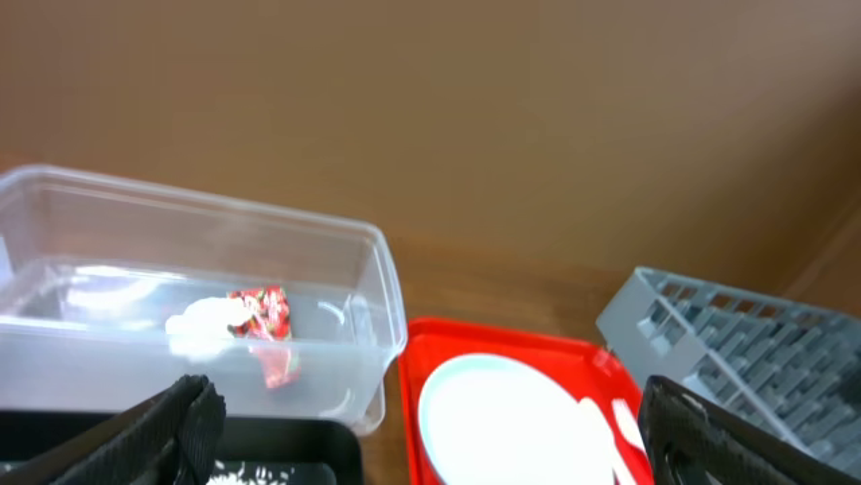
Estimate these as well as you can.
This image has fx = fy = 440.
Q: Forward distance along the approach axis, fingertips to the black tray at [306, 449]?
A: Roughly 152 millimeters.
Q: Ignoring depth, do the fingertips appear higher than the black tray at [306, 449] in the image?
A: Yes.
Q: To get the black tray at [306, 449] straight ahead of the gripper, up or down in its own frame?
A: Down.
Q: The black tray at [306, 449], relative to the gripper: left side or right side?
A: Left.
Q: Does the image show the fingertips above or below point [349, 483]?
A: Above.
